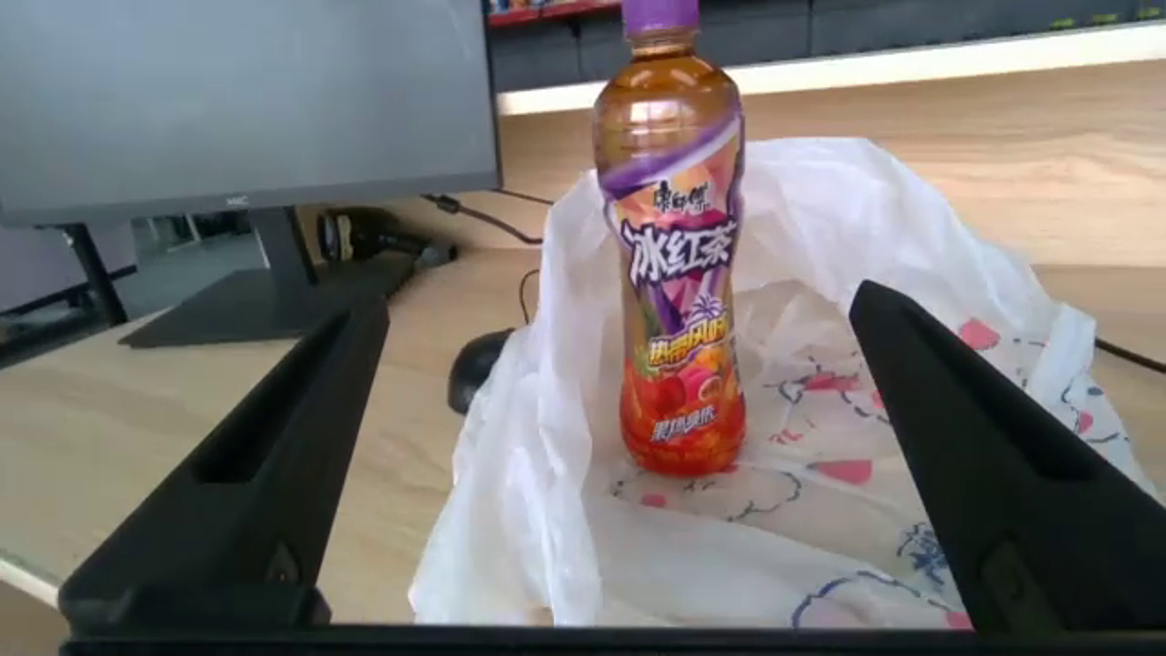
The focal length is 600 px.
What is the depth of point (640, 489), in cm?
30.6
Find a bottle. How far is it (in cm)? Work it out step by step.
Pixel: (669, 121)
Edge pixels: (620, 241), (738, 233)
Size in the image = sqrt((738 - 620)**2 + (241 - 233)**2) = 118 px
Physical size ~ 5.2 cm
Depth = focal length * physical size / size in the image = 600 * 5.2 / 118 = 26.4 cm
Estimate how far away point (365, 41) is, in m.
0.53
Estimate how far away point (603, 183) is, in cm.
26.6
